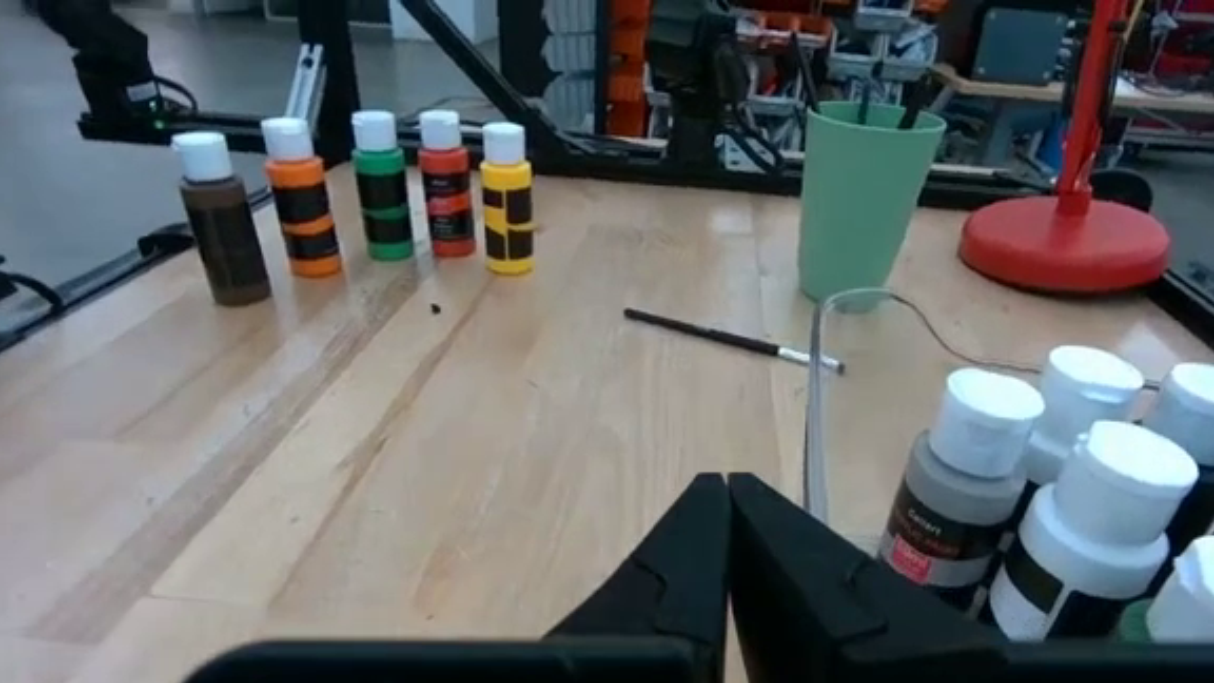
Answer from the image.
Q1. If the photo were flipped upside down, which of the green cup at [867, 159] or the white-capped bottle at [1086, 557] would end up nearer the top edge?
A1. The white-capped bottle.

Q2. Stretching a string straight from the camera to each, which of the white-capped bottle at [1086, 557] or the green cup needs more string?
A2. The green cup.

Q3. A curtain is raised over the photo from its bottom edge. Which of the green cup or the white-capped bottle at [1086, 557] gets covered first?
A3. The white-capped bottle.

